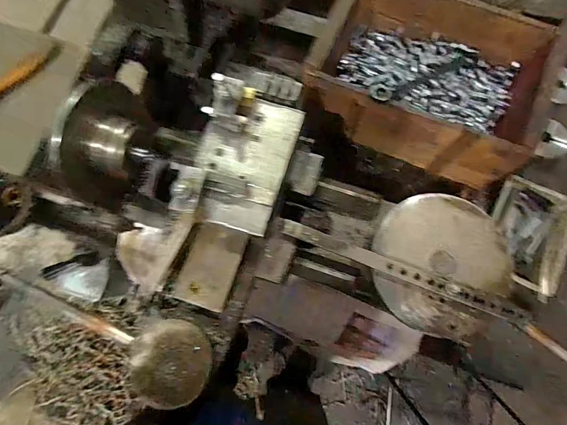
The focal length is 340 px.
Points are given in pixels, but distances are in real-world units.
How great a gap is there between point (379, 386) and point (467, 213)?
3.107 ft

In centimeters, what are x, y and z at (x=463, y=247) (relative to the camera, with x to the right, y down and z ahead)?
(24.7, 4.7, 45.1)

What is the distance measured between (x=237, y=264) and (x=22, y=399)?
1.321m

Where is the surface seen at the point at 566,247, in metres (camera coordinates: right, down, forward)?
(0.461, 0.057, 0.529)

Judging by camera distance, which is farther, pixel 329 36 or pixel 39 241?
pixel 39 241

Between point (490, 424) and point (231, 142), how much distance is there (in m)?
1.135

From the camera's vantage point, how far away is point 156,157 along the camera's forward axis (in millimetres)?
529

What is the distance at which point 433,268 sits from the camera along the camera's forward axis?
453 millimetres

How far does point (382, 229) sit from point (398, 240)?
2.8cm

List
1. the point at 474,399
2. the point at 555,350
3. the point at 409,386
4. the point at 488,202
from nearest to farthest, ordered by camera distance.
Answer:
the point at 555,350
the point at 488,202
the point at 474,399
the point at 409,386

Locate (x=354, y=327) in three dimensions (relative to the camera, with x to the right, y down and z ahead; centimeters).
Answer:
(11.9, 19.3, 56.2)

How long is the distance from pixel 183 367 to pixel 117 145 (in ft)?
0.902

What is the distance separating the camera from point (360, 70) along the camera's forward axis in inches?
24.85

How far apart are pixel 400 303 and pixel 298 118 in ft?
0.920

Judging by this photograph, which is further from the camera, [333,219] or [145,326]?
[333,219]

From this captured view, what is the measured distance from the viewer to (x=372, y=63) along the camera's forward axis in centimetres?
62.6

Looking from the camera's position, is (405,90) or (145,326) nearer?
(145,326)

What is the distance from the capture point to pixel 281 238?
462 mm

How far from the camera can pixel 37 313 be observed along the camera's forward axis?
1.341 metres

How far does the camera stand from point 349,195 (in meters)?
0.504

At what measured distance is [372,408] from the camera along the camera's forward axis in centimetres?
117.4

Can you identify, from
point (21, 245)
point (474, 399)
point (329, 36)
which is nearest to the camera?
point (329, 36)

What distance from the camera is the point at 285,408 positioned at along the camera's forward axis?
2.218 feet
